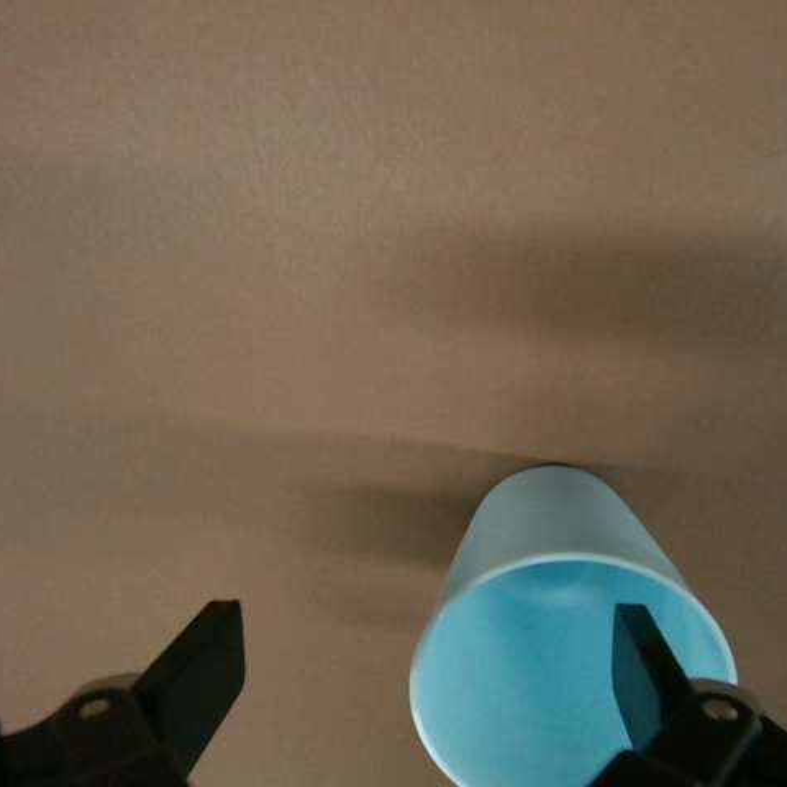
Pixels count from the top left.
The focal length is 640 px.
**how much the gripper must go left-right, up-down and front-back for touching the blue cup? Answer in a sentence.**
To touch the blue cup, the robot must shift its gripper 2.4 cm to the right, 2.8 cm down and 1.6 cm forward.

